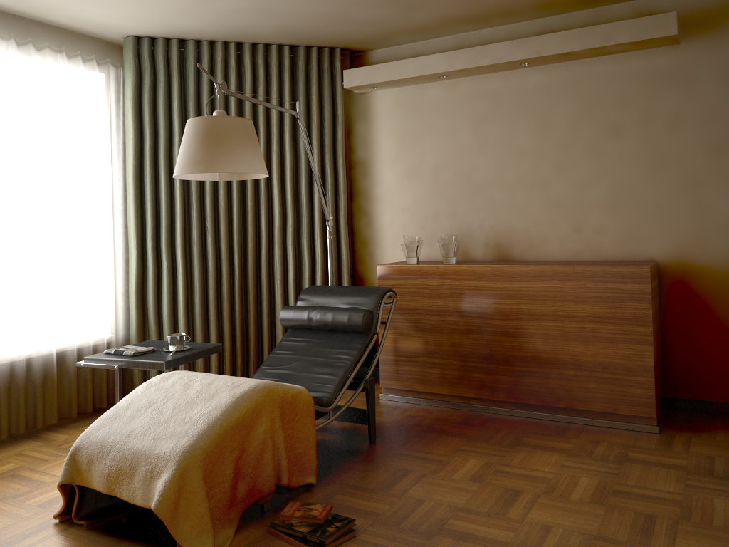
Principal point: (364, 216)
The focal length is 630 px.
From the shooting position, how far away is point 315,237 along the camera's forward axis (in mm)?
4531

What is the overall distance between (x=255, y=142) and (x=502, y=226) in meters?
1.95

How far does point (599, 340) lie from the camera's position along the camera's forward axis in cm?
349

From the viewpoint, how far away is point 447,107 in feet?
14.5

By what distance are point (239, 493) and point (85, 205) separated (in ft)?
7.54

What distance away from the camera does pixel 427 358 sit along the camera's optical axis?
4.01 meters

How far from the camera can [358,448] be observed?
10.7ft

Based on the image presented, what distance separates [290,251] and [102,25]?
191cm

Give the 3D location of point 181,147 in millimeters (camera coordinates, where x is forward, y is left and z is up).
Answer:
(2933, 855, 325)

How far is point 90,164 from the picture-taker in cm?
406

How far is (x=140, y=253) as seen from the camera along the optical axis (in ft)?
13.8

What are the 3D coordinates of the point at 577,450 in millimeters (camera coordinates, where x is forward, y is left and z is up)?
(3147, -1067, -1169)

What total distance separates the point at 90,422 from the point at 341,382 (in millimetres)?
1780

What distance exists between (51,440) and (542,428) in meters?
2.76

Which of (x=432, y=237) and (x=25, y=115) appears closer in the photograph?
(x=25, y=115)

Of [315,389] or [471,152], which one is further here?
[471,152]

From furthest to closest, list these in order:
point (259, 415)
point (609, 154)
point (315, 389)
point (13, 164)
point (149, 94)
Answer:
point (149, 94)
point (609, 154)
point (13, 164)
point (315, 389)
point (259, 415)

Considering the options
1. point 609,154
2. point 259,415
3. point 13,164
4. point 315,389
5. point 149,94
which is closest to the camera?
point 259,415

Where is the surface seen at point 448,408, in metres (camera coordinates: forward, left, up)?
(3.94, -0.53, -1.20)

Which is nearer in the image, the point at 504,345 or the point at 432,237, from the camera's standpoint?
the point at 504,345

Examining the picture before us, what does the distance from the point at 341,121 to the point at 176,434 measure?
2762mm

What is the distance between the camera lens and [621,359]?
3.44 m

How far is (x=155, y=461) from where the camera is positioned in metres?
2.26
